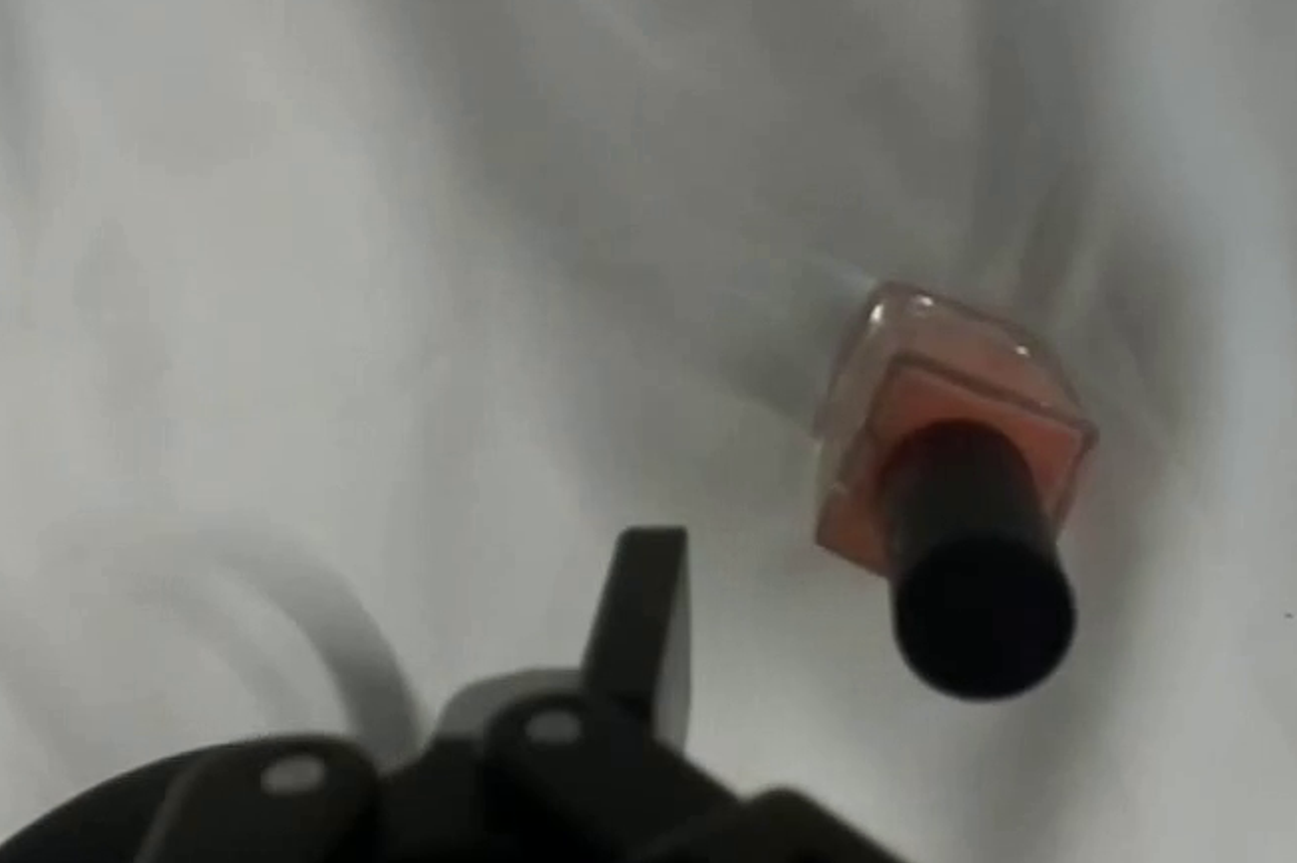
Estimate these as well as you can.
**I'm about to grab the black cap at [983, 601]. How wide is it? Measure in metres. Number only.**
0.016

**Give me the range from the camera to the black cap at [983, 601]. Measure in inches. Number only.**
5.4

